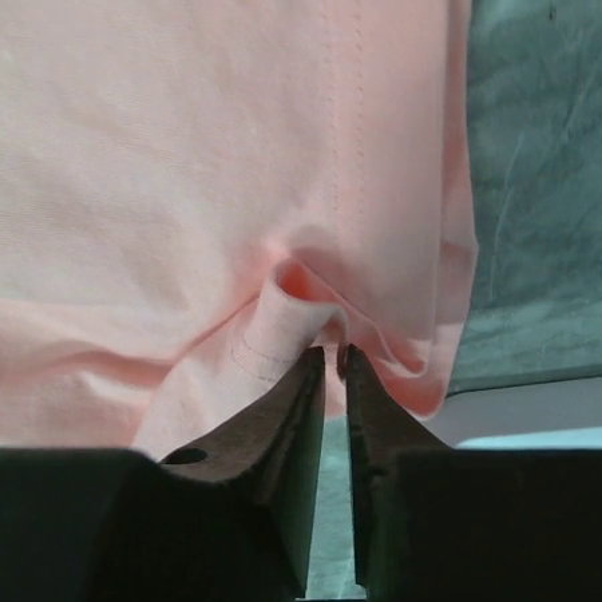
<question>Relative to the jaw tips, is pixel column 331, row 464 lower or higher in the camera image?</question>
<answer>lower</answer>
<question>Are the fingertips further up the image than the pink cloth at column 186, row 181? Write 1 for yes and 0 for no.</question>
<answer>0</answer>
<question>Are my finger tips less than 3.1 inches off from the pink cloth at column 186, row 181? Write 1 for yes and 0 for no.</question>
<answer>1</answer>
